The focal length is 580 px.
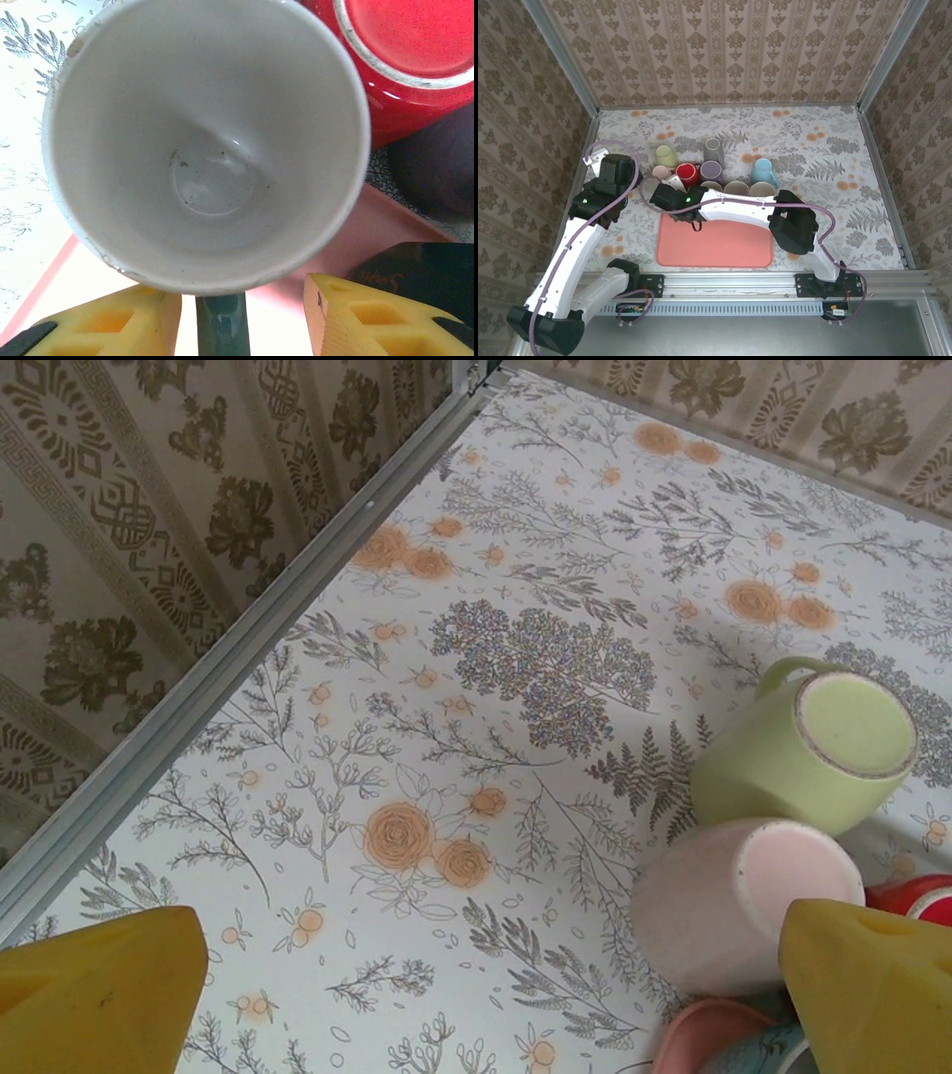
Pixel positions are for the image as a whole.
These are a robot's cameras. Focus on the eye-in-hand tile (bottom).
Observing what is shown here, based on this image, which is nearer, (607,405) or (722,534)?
(722,534)

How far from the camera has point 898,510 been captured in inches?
18.77

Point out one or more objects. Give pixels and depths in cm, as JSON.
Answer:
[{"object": "flowery table", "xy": [521, 657], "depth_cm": 39.5}, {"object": "green mug", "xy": [818, 753], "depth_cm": 25.6}, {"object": "pink mug", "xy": [737, 903], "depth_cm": 22.8}]

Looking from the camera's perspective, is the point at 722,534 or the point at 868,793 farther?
the point at 722,534

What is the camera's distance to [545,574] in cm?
42.8

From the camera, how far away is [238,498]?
405 mm

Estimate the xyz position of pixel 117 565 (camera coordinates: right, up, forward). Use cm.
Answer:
(-21.7, 9.1, 34.2)

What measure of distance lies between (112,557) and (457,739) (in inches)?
9.09

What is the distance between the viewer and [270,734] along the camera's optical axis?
14.27 inches

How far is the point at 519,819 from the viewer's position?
344mm

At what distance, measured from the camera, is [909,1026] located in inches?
2.63

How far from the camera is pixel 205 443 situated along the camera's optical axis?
35.9 cm

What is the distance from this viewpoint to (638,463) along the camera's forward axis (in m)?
0.49

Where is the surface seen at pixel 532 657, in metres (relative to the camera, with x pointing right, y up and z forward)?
(0.035, 0.041, 0.395)

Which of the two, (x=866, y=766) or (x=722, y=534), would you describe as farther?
(x=722, y=534)

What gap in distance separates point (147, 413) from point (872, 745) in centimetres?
40.7

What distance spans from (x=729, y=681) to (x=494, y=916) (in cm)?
22.2
